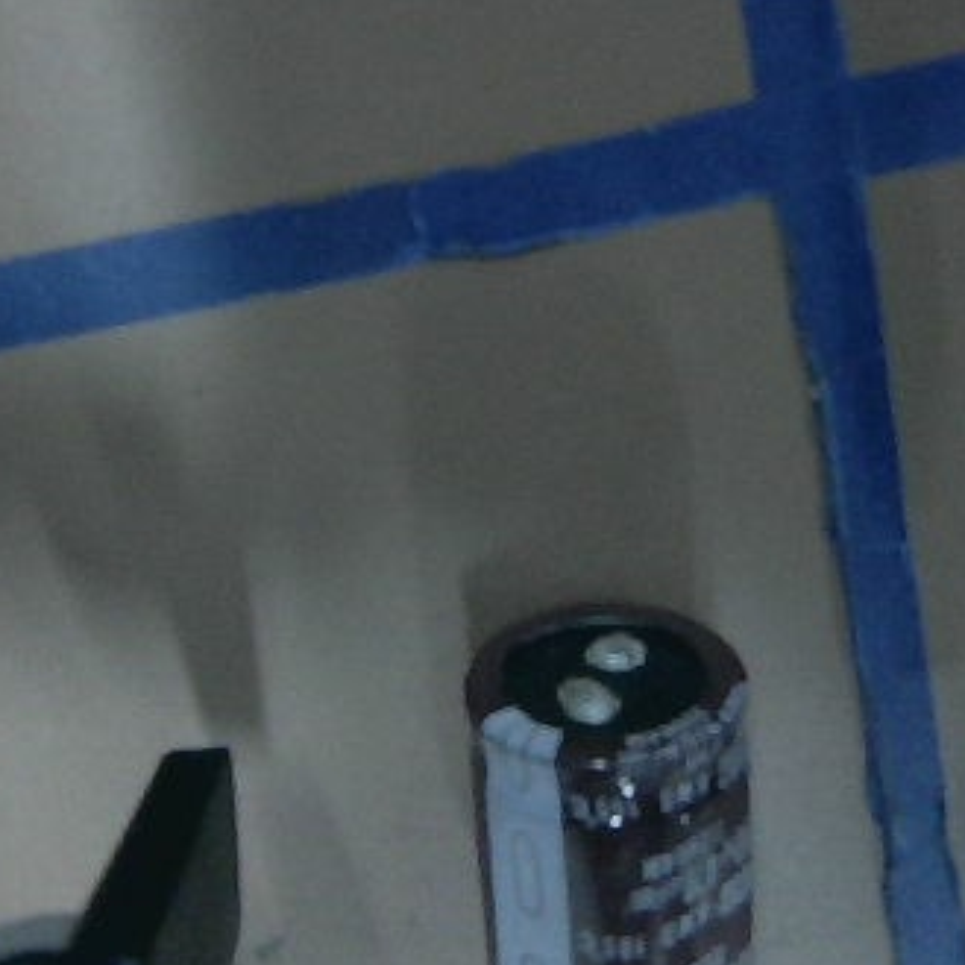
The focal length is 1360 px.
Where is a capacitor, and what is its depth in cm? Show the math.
Pixel: (605, 705)
Endpoints: (478, 810), (747, 798)
Apparent span = sqrt((747 - 478)**2 + (810 - 798)**2) = 269 px
Actual span ~ 3.0 cm
Distance = focal length * actual span / apparent span = 1360 * 3.0 / 269 = 15.2 cm
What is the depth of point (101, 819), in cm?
17.6
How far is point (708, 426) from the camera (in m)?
0.160
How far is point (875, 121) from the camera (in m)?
0.149
